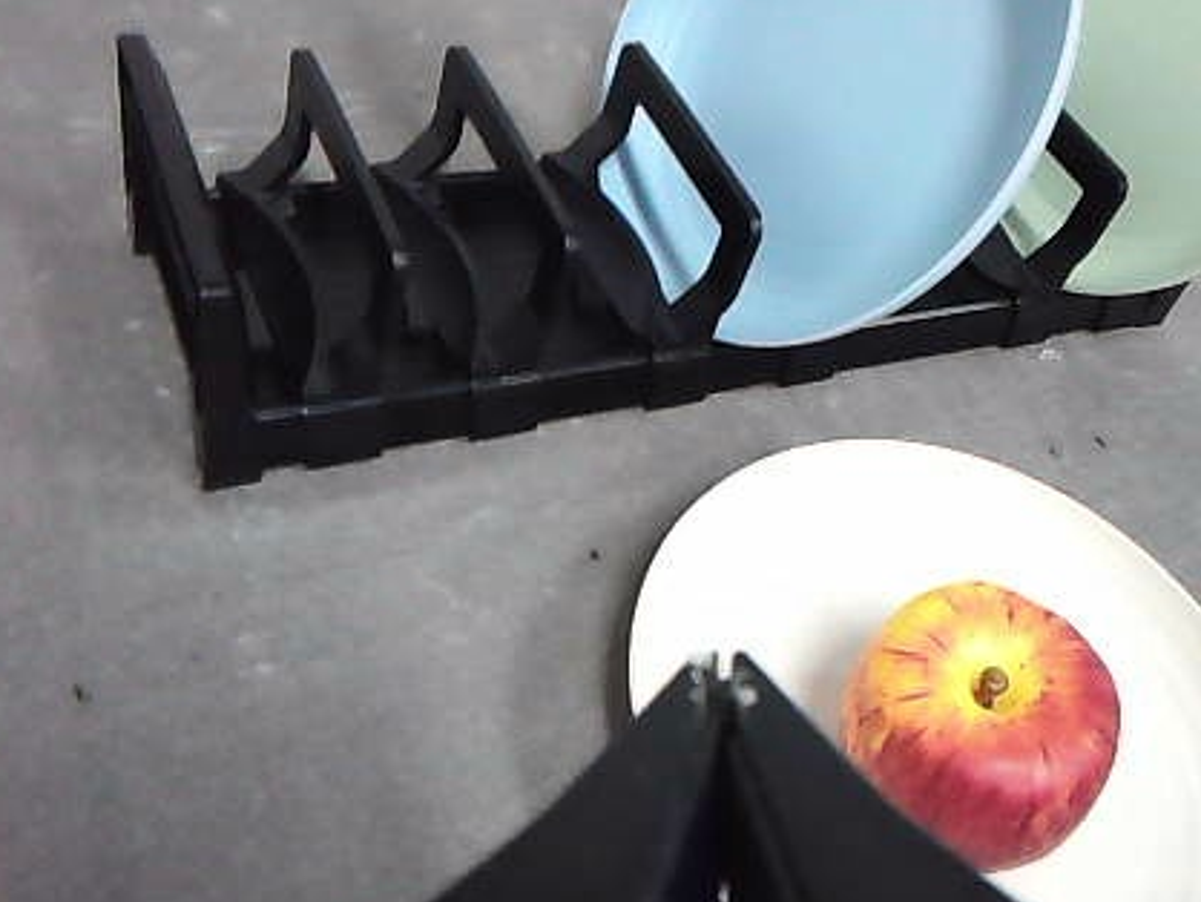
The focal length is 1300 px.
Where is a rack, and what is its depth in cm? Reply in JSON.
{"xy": [369, 308], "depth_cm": 39.5}
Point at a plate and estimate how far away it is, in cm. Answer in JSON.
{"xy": [854, 1], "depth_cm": 46.6}
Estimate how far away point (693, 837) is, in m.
0.10
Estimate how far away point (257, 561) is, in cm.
37.7
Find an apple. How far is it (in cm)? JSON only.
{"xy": [981, 705], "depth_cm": 32.8}
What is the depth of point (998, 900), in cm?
8.3
